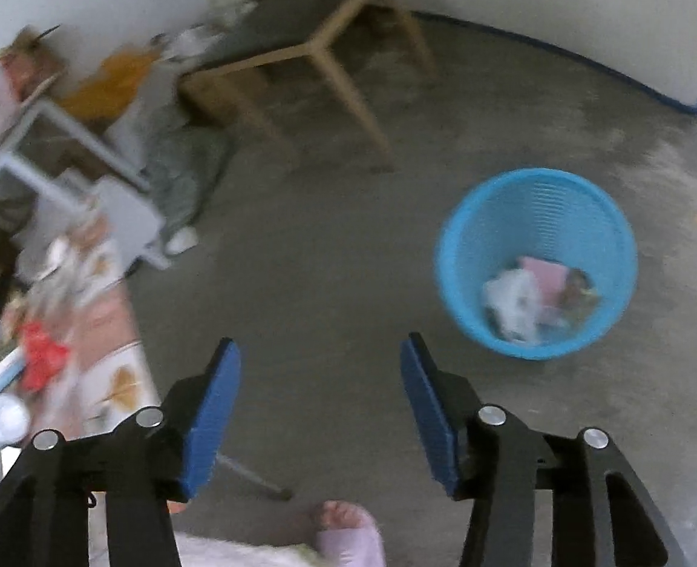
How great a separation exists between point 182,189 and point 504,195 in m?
1.05

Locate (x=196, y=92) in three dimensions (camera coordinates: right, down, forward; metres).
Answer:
(-0.590, -0.749, 1.241)

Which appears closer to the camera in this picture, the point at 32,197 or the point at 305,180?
the point at 305,180

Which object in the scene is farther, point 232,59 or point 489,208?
point 232,59

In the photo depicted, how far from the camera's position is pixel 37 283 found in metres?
0.52

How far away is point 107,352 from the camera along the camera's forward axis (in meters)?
0.29

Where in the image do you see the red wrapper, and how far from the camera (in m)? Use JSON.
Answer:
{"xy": [42, 353], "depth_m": 0.344}

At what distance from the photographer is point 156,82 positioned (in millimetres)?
1130

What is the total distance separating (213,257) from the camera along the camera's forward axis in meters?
1.06

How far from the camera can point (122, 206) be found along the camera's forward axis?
0.62 metres

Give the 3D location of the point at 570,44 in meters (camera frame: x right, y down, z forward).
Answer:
(0.598, -0.597, 0.691)

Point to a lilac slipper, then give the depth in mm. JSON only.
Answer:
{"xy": [357, 550], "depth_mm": 508}

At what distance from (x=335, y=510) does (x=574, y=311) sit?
1.675 ft

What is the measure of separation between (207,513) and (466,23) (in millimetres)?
1563

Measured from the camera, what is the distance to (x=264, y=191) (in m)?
1.07

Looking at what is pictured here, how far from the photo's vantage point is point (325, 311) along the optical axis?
0.79 metres

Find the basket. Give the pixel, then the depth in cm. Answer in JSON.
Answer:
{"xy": [532, 212], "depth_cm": 49.8}

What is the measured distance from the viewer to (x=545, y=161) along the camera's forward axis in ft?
2.19

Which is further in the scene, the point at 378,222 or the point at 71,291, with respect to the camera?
the point at 378,222

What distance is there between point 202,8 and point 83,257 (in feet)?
6.36
